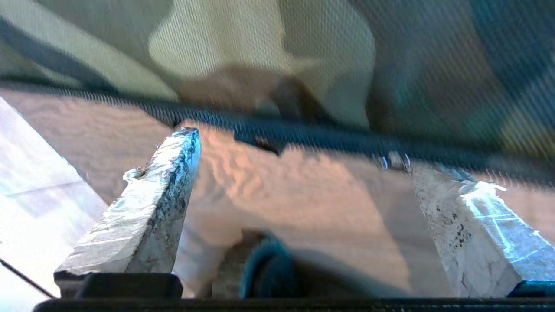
The point at <307, 199> is at a depth of 37.4 centimetres.
The scene depth at the point at <71, 175> is 60.0 centimetres.
The point at <73, 199> and the point at <307, 199> sit about 62.3 centimetres from each other.
